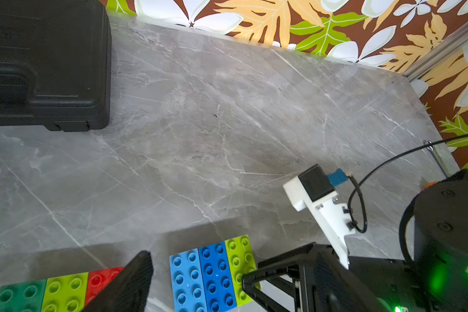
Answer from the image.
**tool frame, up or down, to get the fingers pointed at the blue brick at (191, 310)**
down

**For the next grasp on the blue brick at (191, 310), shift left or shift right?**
left

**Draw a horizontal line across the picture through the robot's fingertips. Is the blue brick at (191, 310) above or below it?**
below

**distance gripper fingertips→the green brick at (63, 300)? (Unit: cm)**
around 18.8 cm

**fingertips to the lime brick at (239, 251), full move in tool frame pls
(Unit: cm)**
0.7 cm right; 12.4 cm down; 10.2 cm forward

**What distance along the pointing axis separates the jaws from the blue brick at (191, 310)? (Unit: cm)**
around 5.0 cm

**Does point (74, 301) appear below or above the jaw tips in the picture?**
below

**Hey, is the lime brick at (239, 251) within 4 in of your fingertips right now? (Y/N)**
N

